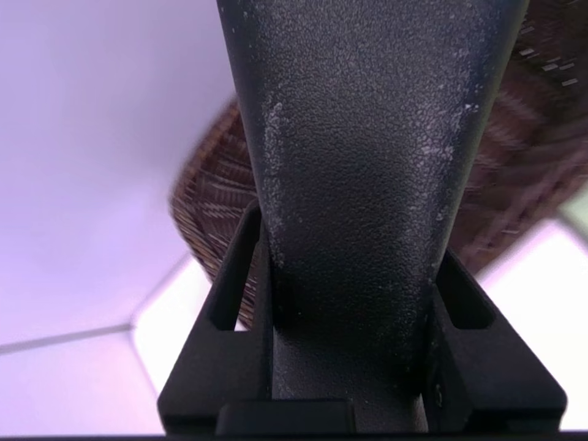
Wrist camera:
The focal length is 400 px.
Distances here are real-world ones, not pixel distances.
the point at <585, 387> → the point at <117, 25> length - 37.2 cm
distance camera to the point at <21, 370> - 37.9 cm
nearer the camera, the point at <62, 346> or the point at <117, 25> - the point at <117, 25>
